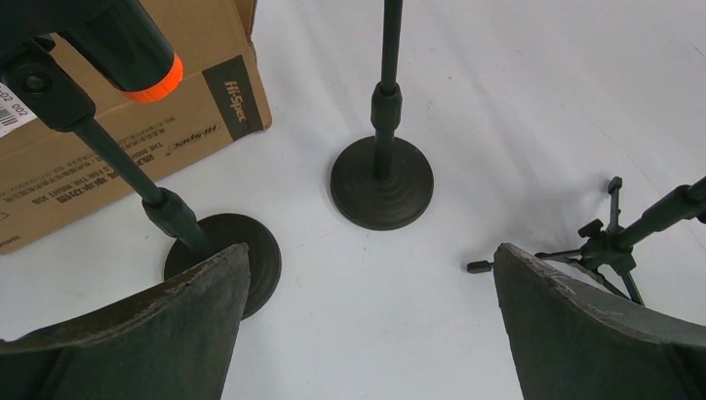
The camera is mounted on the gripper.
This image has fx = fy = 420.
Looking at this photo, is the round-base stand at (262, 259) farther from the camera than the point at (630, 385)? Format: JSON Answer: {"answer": true}
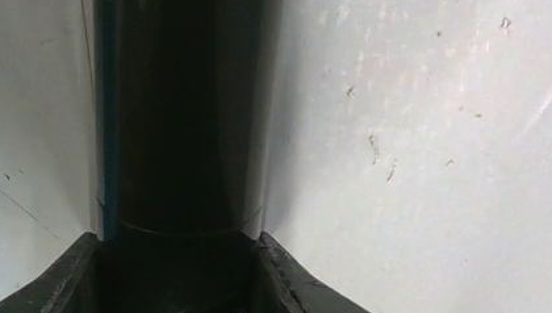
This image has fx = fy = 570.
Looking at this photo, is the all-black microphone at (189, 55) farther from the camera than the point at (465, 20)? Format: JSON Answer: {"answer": false}
